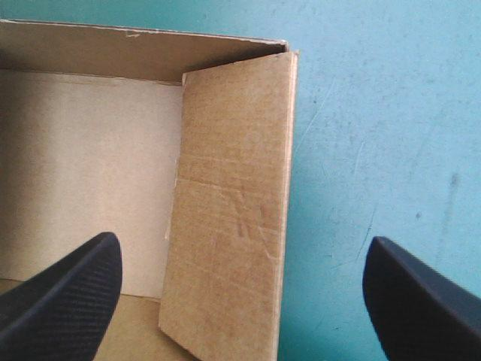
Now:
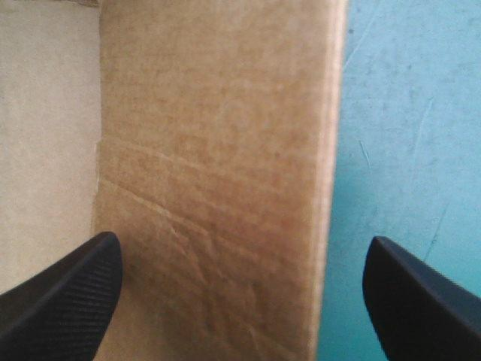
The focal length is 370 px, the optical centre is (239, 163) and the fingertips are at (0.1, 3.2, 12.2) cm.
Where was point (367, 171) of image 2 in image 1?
[327, 184]
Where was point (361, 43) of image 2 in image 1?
[321, 109]
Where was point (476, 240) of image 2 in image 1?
[395, 228]
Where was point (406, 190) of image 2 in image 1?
[350, 196]
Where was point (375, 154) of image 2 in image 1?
[331, 174]
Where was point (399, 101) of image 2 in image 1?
[344, 143]
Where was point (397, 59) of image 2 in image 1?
[342, 118]
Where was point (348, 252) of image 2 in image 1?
[316, 236]
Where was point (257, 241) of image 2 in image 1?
[261, 188]
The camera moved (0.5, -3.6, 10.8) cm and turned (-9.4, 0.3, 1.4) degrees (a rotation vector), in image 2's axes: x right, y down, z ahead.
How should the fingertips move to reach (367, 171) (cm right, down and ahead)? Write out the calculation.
Same point in image 1: (327, 184)
Lens distortion: small
Corrected for the turn = (327, 184) rotated by (9.4, -0.3, -1.4) degrees = (325, 121)
Shift in y = 121 - 171 = -50 px
Pixels from centre = 121 - 163 = -42 px
Depth = (focal length × move down - pixels from centre × move ahead) / shift = (370 × (-3.6) - (-42) × 10.8) / (-50) = (-1332 - (-453.6)) / (-50) = -878.4 / (-50) = 17.6 cm
Right of the camera = (x - centre x) × depth / focal length = (367 - 239) × 17.6 / 370 = 6.1 cm
Down from the camera = (y - centre y) × depth / focal length = (171 - 163) × 17.6 / 370 = 0.4 cm
Offset = (right, down, depth) - fingertips = (6.1, 0.4, 17.6) - (0.1, 3.2, 12.2) = (6.0, -2.8, 5.4) cm
Would closing now pinch that exact spot? no
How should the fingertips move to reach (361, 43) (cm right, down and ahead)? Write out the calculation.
Same point in image 1: (321, 109)
Lens distortion: small
Corrected for the turn = (321, 109) rotated by (9.4, -0.3, -1.4) degrees = (320, 43)
Shift in x = 320 - 361 = -41 px
Pixels from centre = 320 - 239 = 81 px
Depth = (focal length × move right - pixels from centre × move ahead) / shift = (370 × 0.5 - 81 × 10.8) / (-41) = (185 - 874.8) / (-41) = -689.8 / (-41) = 16.8 cm
Right of the camera = (x - centre x) × depth / focal length = (361 - 239) × 16.8 / 370 = 5.5 cm
Down from the camera = (y - centre y) × depth / focal length = (43 - 163) × 16.8 / 370 = -5.4 cm
Offset = (right, down, depth) - fingertips = (5.5, -5.4, 16.8) - (0.1, 3.2, 12.2) = (5.4, -8.6, 4.6) cm
Would closing now pinch that exact spot? no
